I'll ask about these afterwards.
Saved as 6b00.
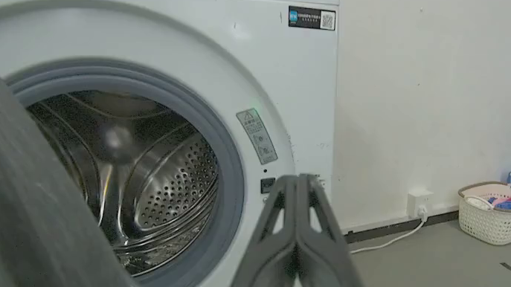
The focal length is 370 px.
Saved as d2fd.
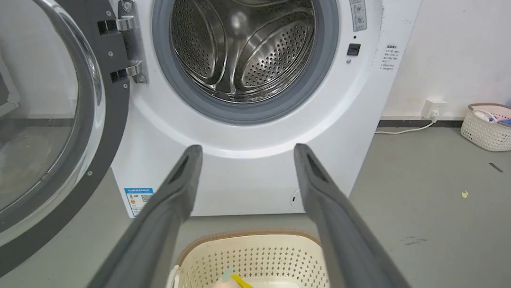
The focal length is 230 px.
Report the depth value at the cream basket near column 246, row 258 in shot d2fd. 50.0cm
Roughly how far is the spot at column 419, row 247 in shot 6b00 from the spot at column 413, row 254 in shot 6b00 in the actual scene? 5.1cm
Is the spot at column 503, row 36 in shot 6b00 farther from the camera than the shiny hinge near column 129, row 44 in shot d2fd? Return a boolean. True
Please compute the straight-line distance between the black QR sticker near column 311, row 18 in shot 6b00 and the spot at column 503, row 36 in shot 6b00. 110.0cm
